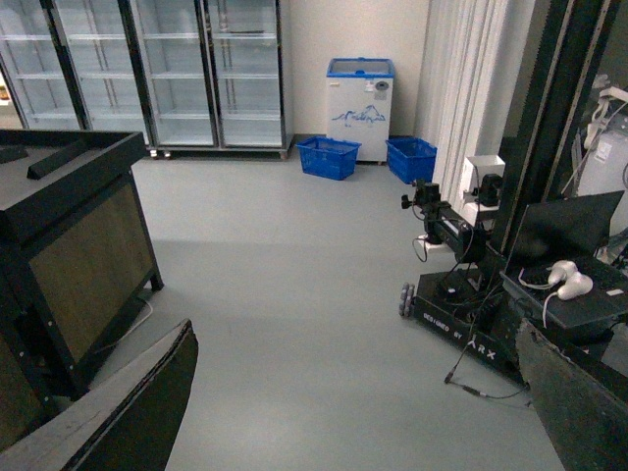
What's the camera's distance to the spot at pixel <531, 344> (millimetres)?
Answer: 94mm
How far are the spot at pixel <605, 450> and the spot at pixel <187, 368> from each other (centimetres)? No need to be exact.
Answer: 9cm
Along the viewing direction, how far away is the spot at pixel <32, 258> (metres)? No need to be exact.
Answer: 1.02m
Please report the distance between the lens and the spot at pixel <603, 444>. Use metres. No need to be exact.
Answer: 0.07m
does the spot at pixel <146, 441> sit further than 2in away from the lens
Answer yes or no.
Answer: yes
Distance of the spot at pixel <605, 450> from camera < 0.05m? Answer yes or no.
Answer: no
